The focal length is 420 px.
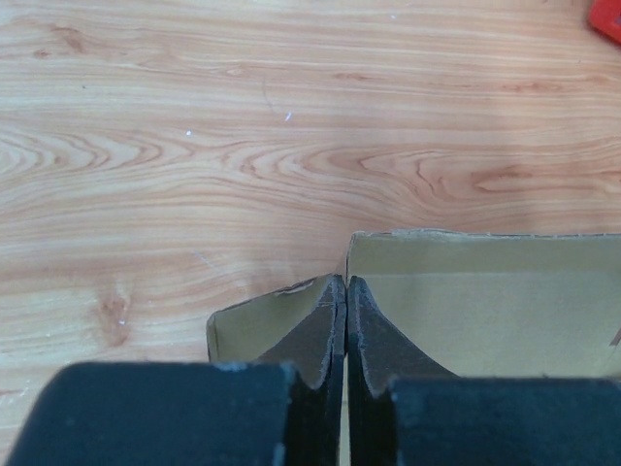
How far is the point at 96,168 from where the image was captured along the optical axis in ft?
0.846

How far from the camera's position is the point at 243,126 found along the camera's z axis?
27.8cm

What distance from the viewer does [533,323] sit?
0.713 ft

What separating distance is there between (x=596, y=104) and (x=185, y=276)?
340 millimetres

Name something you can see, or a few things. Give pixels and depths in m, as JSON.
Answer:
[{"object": "box", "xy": [513, 301], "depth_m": 0.205}]

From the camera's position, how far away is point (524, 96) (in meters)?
0.315

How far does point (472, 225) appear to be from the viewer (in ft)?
0.904

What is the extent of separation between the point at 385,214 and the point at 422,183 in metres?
0.036

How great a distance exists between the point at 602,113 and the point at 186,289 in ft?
1.124

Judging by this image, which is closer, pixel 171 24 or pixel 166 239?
pixel 166 239

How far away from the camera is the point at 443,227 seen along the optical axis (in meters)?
0.273

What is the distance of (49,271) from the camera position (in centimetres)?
23.7

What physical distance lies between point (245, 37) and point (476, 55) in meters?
0.178

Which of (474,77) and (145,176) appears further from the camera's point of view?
(474,77)

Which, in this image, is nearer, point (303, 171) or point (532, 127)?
point (303, 171)

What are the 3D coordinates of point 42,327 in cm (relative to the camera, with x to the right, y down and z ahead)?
(-13.8, 4.9, 22.9)

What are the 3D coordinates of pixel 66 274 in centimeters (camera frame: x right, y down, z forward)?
(-13.1, 2.2, 23.8)

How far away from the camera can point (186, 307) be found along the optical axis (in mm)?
239
